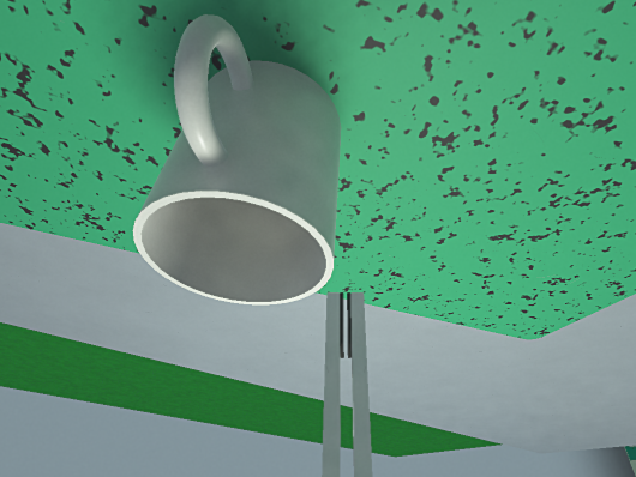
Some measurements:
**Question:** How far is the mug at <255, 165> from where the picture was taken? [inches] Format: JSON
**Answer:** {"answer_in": 5.2}

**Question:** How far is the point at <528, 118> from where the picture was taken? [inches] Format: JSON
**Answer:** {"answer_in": 7.4}

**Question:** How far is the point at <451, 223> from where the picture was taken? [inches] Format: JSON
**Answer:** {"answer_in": 10.3}

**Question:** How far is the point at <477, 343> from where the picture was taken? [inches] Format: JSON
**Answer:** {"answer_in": 17.1}

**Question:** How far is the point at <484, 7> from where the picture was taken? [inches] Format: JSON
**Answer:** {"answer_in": 5.9}

